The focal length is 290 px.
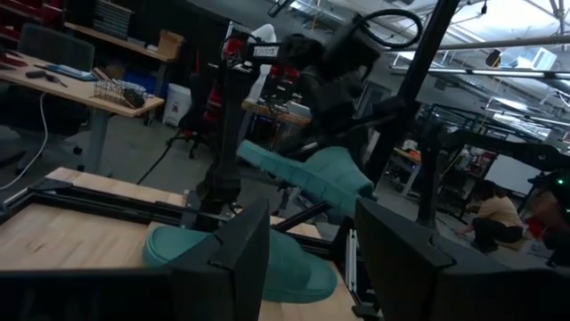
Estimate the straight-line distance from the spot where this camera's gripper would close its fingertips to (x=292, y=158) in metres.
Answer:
0.278

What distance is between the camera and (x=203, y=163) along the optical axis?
140.54 inches

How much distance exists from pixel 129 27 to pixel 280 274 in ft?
15.714

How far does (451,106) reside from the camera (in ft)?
17.038

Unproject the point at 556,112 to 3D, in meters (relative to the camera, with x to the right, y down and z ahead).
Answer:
(4.391, -0.820, 4.658)

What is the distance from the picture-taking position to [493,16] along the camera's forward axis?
144.94 inches

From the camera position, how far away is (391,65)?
508.4 cm

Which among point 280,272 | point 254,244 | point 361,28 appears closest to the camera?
point 254,244

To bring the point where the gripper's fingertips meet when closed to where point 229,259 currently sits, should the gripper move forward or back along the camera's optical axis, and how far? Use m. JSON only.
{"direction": "back", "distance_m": 0.047}

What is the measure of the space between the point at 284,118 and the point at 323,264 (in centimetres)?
209.0

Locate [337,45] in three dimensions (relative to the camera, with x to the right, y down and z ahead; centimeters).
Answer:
(7.0, -16.4, 40.1)

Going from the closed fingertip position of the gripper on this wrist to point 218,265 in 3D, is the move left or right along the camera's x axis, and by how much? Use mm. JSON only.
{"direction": "left", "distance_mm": 24}

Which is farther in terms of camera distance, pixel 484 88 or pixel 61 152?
pixel 484 88

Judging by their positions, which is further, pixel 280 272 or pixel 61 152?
pixel 61 152

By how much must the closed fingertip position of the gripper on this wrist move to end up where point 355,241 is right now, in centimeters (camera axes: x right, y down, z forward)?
(17.4, 19.0, 66.2)

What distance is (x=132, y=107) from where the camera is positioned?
181.9 centimetres

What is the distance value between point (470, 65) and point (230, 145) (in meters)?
5.507

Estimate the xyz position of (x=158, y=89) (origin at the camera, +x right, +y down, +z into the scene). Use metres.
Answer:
(-1.849, -1.062, 4.152)

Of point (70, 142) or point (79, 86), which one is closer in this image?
point (79, 86)

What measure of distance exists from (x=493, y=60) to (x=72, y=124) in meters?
5.601

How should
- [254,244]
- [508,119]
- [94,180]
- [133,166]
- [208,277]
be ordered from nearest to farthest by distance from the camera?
[208,277] → [254,244] → [94,180] → [133,166] → [508,119]

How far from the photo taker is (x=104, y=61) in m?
3.931

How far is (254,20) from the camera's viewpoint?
4.784m

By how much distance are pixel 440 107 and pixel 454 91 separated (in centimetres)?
36.1

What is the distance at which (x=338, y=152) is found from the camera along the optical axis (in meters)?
0.372

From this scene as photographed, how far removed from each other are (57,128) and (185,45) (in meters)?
2.607

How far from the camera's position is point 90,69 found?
2379mm
